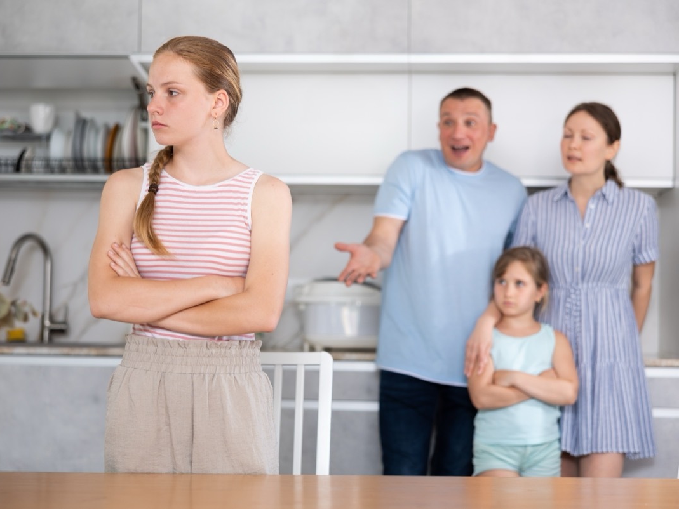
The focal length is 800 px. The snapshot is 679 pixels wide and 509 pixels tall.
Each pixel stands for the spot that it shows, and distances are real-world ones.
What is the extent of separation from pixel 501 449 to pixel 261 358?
934mm

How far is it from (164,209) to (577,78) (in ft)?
6.16

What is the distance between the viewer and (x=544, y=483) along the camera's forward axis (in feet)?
3.01

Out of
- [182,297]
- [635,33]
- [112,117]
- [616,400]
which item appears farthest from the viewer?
[112,117]

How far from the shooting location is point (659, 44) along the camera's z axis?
2.50m

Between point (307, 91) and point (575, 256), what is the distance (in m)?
1.08

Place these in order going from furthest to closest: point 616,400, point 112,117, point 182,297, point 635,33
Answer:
point 112,117
point 635,33
point 616,400
point 182,297

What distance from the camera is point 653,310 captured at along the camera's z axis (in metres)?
2.84

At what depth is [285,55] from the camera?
2.57 m

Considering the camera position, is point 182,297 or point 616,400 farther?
point 616,400

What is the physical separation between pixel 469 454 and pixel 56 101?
2.04 m

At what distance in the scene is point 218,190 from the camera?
1.21 metres

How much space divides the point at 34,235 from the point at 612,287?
2.03m

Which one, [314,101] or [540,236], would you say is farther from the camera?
[314,101]

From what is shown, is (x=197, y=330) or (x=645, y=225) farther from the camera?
(x=645, y=225)

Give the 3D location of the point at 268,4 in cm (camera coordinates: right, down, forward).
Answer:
(-23, -82, 260)

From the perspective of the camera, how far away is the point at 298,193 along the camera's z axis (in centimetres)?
293

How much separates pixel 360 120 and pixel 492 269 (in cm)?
74

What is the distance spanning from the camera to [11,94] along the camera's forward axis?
122 inches

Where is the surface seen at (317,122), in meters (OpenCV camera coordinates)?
(-0.07, -0.44, 2.68)

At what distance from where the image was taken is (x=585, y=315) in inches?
83.5

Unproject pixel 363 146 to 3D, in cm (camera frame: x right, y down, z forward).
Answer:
(8, -36, 267)

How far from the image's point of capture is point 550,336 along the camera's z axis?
2.06 m
